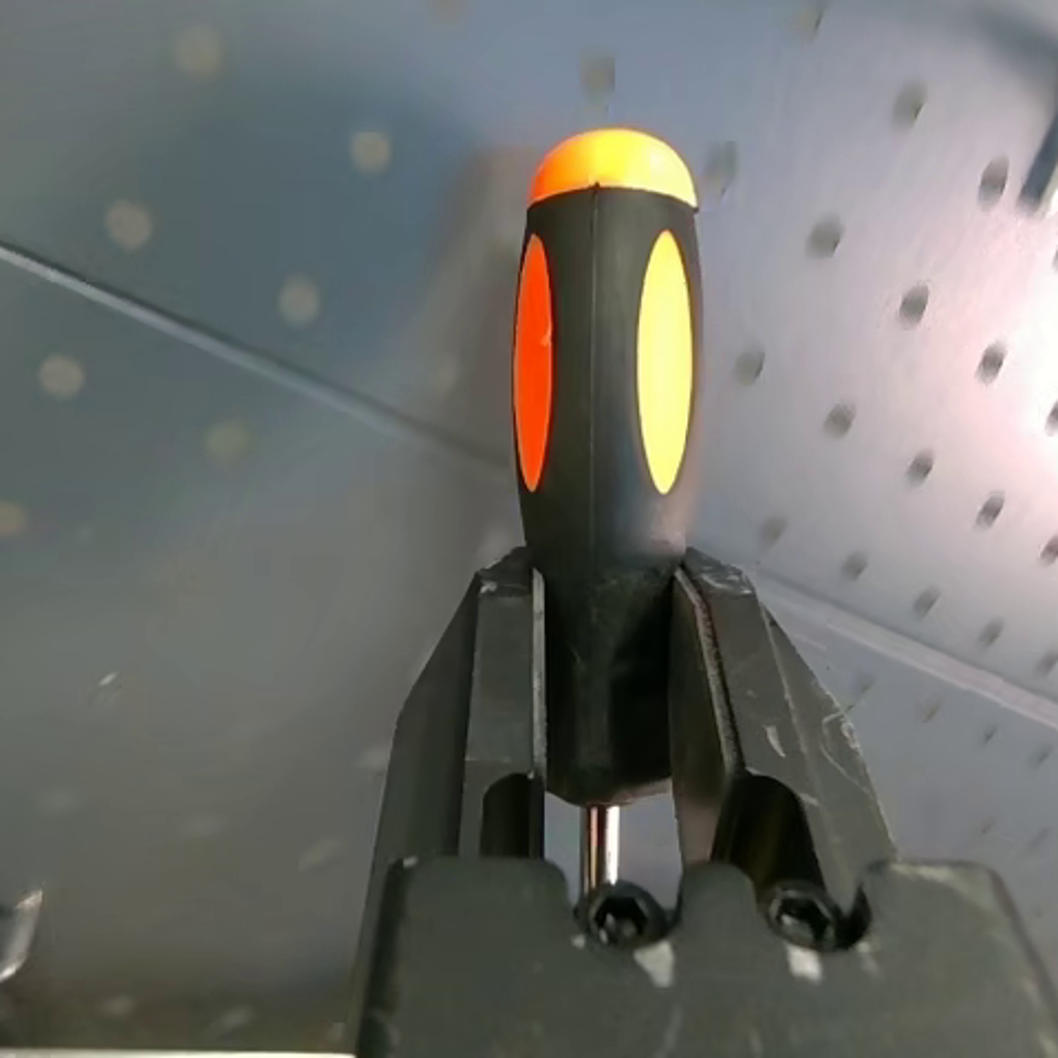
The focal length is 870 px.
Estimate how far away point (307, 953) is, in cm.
18.8
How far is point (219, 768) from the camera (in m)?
0.161
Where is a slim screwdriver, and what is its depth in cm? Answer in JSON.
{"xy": [605, 441], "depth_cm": 10.7}
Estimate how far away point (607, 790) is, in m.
0.113
